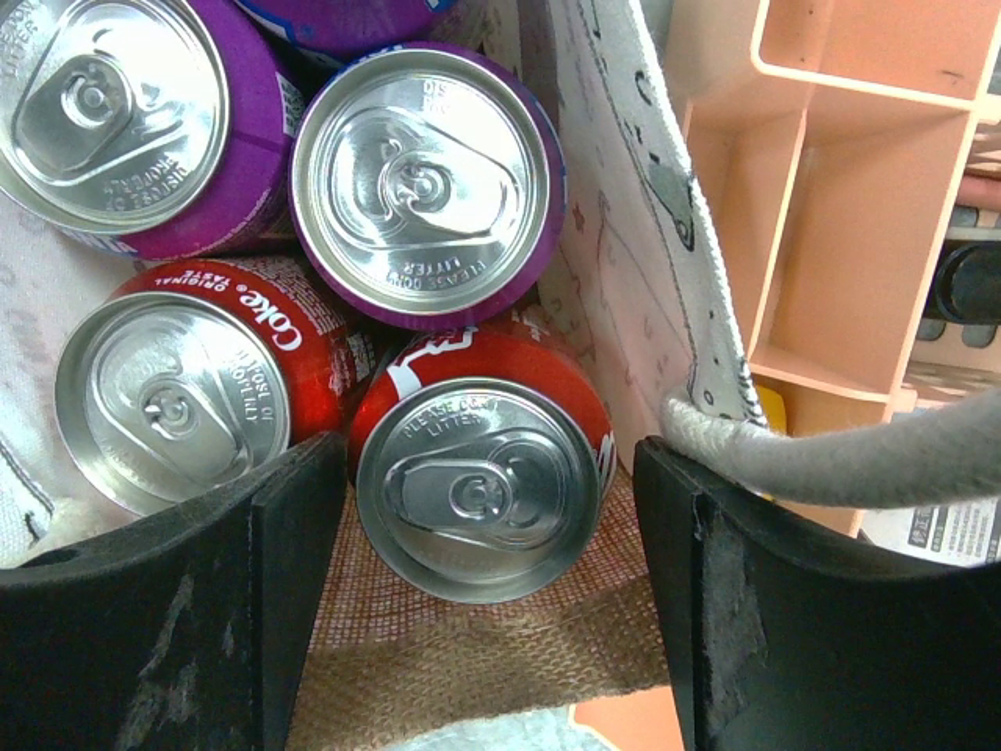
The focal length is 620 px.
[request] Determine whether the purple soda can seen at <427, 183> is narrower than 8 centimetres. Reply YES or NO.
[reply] YES
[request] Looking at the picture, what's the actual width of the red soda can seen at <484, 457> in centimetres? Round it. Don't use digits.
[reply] six centimetres
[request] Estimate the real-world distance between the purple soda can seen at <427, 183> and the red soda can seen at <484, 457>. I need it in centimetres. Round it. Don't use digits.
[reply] six centimetres
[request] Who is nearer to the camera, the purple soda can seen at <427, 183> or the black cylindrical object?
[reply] the purple soda can
